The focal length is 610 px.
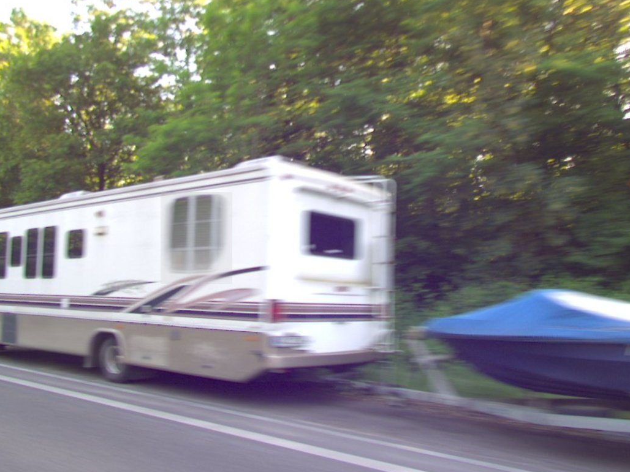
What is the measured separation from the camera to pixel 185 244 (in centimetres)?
869

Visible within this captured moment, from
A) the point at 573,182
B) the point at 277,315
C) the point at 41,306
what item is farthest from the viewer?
the point at 573,182

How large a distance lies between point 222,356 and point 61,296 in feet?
14.2

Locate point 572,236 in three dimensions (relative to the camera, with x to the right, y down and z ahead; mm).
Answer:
(6413, 24, 15545)

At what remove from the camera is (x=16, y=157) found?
27094 mm

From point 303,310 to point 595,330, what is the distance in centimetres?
350

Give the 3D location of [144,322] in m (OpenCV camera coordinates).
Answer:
(-2.57, 1.27, 9.04)

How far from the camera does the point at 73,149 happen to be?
982 inches

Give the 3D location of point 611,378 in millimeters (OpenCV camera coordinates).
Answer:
(2553, 1197, 5322)

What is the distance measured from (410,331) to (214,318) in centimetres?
255

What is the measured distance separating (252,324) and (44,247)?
576cm

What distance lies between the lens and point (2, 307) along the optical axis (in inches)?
478

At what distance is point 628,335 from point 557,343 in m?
0.63

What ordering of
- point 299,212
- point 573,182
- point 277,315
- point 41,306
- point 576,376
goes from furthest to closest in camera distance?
point 573,182 → point 41,306 → point 299,212 → point 277,315 → point 576,376

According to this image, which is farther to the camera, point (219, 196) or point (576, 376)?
point (219, 196)

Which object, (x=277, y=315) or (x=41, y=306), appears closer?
(x=277, y=315)

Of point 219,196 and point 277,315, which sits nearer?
point 277,315

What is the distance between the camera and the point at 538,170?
1296 centimetres

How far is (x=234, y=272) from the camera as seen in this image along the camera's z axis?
7.84m

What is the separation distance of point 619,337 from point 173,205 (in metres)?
6.00

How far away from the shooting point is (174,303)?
28.2 feet

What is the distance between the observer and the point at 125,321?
9324 millimetres

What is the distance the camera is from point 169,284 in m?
8.70
